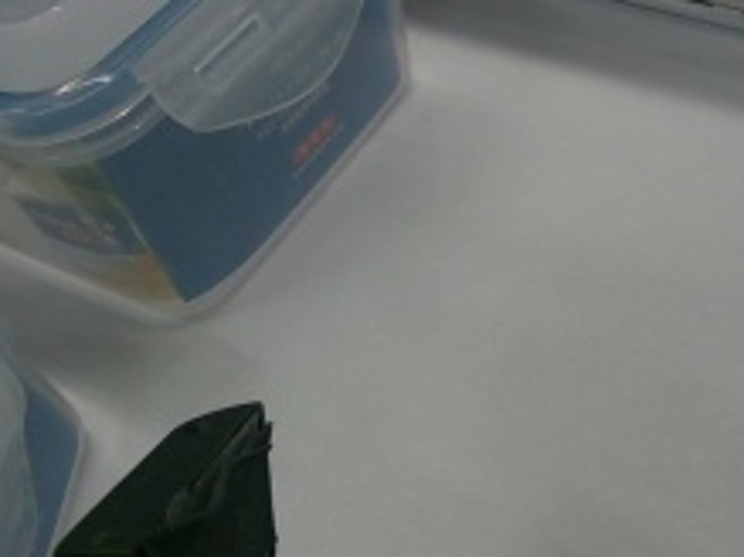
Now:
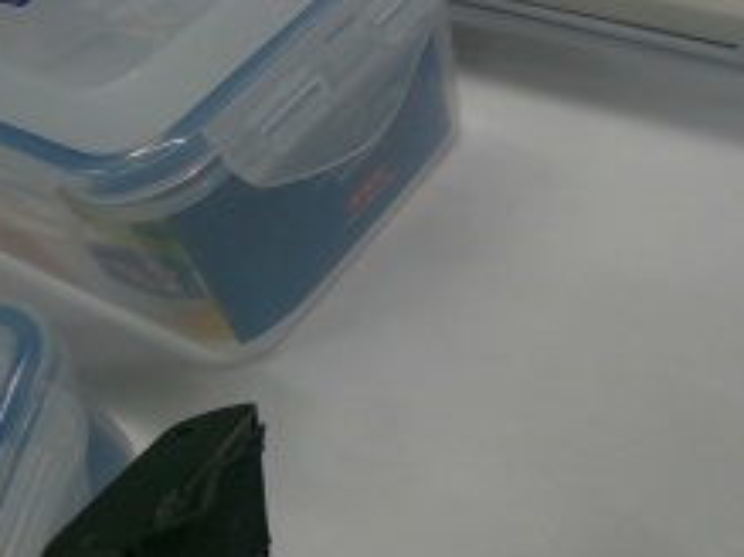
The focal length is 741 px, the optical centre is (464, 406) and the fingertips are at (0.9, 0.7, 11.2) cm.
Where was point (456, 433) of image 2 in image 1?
[418, 400]
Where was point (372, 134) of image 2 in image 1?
[315, 79]
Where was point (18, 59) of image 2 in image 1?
out of view
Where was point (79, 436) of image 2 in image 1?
[16, 407]
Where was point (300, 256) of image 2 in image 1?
[245, 209]
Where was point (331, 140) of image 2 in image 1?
[271, 84]
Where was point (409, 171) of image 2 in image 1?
[358, 123]
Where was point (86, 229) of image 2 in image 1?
[12, 178]
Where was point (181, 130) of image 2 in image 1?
[108, 67]
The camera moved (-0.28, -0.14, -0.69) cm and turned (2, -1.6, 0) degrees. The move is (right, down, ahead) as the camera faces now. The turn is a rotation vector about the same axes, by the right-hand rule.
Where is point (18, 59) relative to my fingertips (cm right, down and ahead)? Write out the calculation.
Same point in image 1: out of view, so can't triangulate
Depth: about 16.4 cm
Right of the camera: about -10.0 cm
Down from the camera: about -7.8 cm
Offset = (right, down, depth) - fingertips = (-10.0, -7.8, 16.4) - (0.9, 0.7, 11.2) = (-10.9, -8.5, 5.2) cm
Between the fingers? no
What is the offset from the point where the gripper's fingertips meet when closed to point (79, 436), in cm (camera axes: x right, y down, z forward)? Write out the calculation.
Same point in image 1: (16, 407)
Lens distortion: small
Without the rotation = (16, 407) rotated by (-2, 1.6, 0) degrees = (44, 433)
Shift in x = 44 - 79 = -35 px
Pixels from centre = 44 - 464 = -420 px
Depth = (focal length * move right - pixels from centre * move ahead) / shift = (741 * (-0.28) - (-420) * (-0.69)) / (-35) = (-207.48 - 289.8) / (-35) = -497.28 / (-35) = 14.2 cm
Right of the camera = (x - centre x) * depth / focal length = (79 - 464) * 14.2 / 741 = -7.4 cm
Down from the camera = (y - centre y) * depth / focal length = (436 - 406) * 14.2 / 741 = 0.6 cm
Offset = (right, down, depth) - fingertips = (-7.4, 0.6, 14.2) - (0.9, 0.7, 11.2) = (-8.3, -0.1, 3.0) cm
Between the fingers? no
